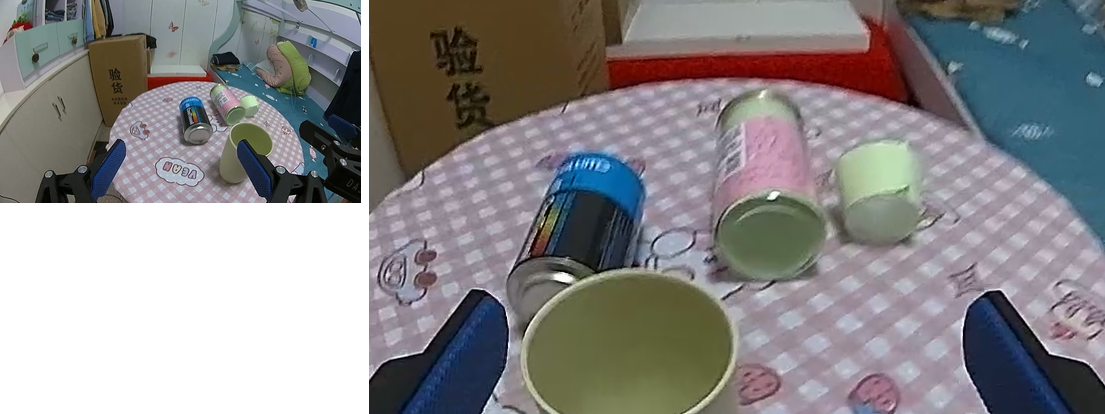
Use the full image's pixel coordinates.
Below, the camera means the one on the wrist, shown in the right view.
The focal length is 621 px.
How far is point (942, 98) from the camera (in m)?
1.349
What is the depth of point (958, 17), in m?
1.567
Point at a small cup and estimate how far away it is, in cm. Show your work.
Position in the image: (876, 189)
Opposite edges: (871, 141), (890, 244)
Size in pixels = sqrt((890 - 871)^2 + (244 - 141)^2) = 105 px
True size ≈ 7.1 cm
Distance from the camera = focal length * true size / size in pixels = 621 * 7.1 / 105 = 42.0 cm
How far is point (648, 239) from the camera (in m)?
0.426
